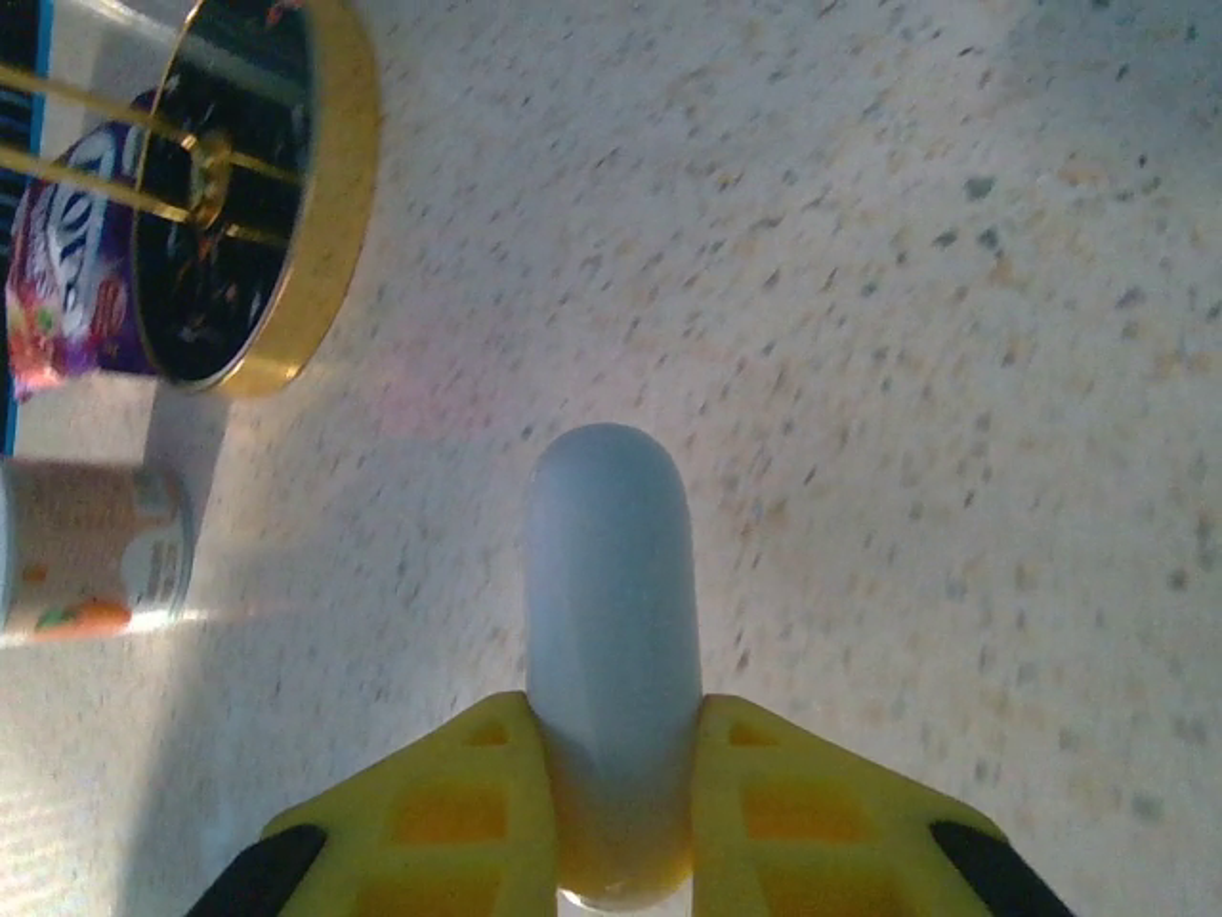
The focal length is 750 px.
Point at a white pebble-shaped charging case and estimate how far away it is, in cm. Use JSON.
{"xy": [611, 631], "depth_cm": 8.5}
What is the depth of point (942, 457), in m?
0.123
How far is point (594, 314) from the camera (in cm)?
17.4
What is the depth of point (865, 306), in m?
0.133
